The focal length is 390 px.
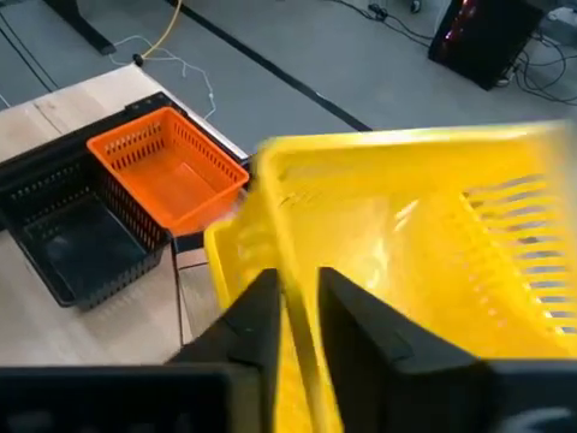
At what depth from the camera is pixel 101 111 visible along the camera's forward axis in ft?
1.670

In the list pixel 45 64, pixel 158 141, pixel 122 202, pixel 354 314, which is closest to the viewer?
pixel 354 314

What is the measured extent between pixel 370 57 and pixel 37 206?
8.024 feet

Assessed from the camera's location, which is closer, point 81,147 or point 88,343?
point 88,343

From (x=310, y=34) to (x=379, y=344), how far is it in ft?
9.003

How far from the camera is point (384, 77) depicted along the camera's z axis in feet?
7.761

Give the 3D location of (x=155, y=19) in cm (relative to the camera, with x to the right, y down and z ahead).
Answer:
(-79.9, -118.2, 227.8)

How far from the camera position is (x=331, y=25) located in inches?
104.19

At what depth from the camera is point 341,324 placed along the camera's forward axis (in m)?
0.081

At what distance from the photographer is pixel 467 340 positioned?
0.205 meters

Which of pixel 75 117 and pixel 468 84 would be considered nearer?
pixel 75 117

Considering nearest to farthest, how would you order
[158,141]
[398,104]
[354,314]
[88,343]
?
[354,314], [88,343], [158,141], [398,104]

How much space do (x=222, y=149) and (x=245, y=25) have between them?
228.6 cm

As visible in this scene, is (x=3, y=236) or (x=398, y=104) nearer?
(x=3, y=236)

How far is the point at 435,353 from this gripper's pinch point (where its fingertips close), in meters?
0.051

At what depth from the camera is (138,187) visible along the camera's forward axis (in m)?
0.443

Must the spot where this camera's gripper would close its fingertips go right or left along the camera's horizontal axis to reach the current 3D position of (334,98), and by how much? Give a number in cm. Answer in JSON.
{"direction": "right", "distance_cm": 24.6}

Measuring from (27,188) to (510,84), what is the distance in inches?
112.92

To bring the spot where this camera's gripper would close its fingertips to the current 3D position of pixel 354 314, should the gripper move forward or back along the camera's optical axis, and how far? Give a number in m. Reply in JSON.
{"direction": "back", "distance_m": 0.034}

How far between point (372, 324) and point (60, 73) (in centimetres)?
216.2

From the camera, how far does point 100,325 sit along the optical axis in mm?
350

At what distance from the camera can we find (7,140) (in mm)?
449

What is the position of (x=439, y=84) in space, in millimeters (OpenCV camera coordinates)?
(920, -806, 2431)

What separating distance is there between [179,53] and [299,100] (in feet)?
2.382

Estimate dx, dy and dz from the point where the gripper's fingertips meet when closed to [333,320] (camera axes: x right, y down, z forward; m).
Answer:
(0.006, 0.004, -0.024)

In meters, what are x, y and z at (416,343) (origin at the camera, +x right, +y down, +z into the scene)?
(0.021, 0.021, 0.065)

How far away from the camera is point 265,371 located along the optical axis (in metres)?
0.060
